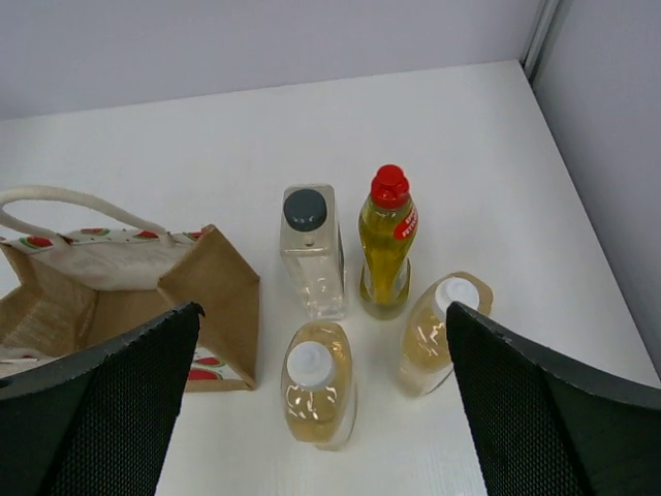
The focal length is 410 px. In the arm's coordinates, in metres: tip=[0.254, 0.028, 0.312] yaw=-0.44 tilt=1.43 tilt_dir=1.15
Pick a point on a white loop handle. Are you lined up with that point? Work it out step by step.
White loop handle: pixel (49, 193)
Going straight down, the gripper lands at: (348, 402)
Gap right in the picture ≈ -0.189 m
Gap up in the picture ≈ 0.112 m
Picture right, in the arm's axes = (cos(yaw), sin(yaw)) = (cos(-0.44), sin(-0.44)) = (0.905, -0.426)
Picture up, in the arm's axes = (-sin(yaw), cos(yaw)) = (0.426, 0.905)
Move = gap right * picture right + gap up * picture up = -0.189 * (0.905, -0.426) + 0.112 * (0.426, 0.905) = (-0.123, 0.182) m
New position = tip + move = (0.254, 0.028) + (-0.123, 0.182) = (0.131, 0.210) m
Length of the move = sqrt((-0.123)^2 + 0.182^2) = 0.220 m
Lined up (within 0.02 m)? 0.220 >= 0.02, so no
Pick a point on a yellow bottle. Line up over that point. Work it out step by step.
Yellow bottle: pixel (388, 214)
Going straight down, the gripper lands at: (348, 402)
Gap right in the picture ≈ 0.039 m
Gap up in the picture ≈ 0.133 m
Picture right, in the arm's axes = (cos(yaw), sin(yaw)) = (cos(-0.44), sin(-0.44)) = (0.905, -0.426)
Picture up, in the arm's axes = (-sin(yaw), cos(yaw)) = (0.426, 0.905)
Move = gap right * picture right + gap up * picture up = 0.039 * (0.905, -0.426) + 0.133 * (0.426, 0.905) = (0.092, 0.104) m
New position = tip + move = (0.254, 0.028) + (0.092, 0.104) = (0.346, 0.132) m
Length of the move = sqrt(0.092^2 + 0.104^2) = 0.139 m
Lined up to begin with (within 0.02 m)? 0.139 >= 0.02, so no
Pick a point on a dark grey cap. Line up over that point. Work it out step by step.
Dark grey cap: pixel (306, 212)
Going straight down, the gripper lands at: (348, 402)
Gap right in the picture ≈ -0.027 m
Gap up in the picture ≈ 0.138 m
Picture right, in the arm's axes = (cos(yaw), sin(yaw)) = (cos(-0.44), sin(-0.44)) = (0.905, -0.426)
Picture up, in the arm's axes = (-sin(yaw), cos(yaw)) = (0.426, 0.905)
Move = gap right * picture right + gap up * picture up = -0.027 * (0.905, -0.426) + 0.138 * (0.426, 0.905) = (0.034, 0.136) m
New position = tip + move = (0.254, 0.028) + (0.034, 0.136) = (0.288, 0.164) m
Length of the move = sqrt(0.034^2 + 0.136^2) = 0.140 m
Lined up to begin with (within 0.02 m)? 0.140 >= 0.02, so no
